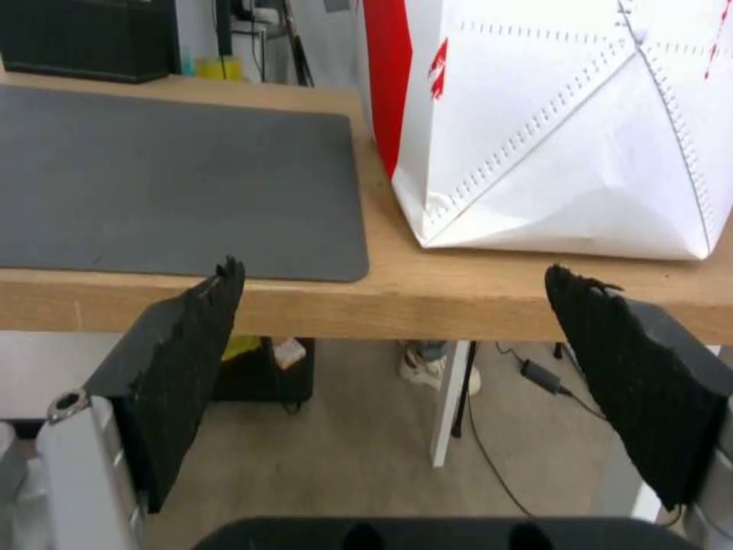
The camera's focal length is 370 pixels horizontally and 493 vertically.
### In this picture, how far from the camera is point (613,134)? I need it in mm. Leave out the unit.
200

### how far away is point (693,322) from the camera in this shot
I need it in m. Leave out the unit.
0.20

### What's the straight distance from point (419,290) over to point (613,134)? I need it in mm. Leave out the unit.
127

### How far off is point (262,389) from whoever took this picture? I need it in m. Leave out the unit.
1.18

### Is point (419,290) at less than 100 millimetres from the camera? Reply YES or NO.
NO

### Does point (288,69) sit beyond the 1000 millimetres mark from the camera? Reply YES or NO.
YES

